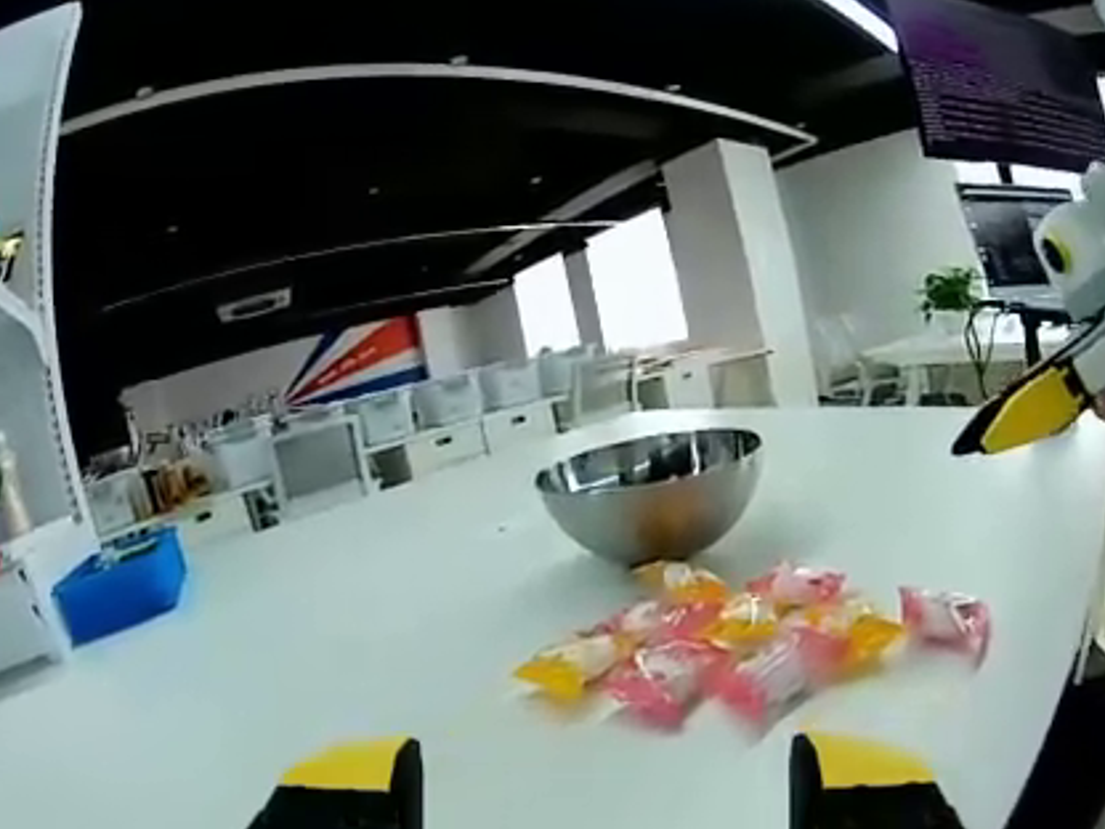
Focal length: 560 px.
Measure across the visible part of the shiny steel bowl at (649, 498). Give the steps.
True size: about 15.9 cm
Opposite edges: (552, 514), (754, 483)
Size in the image = sqrt((754 - 552)^2 + (514 - 483)^2) = 204 px
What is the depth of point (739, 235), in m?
4.077
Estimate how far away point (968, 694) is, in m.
0.218
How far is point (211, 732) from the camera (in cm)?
30.4
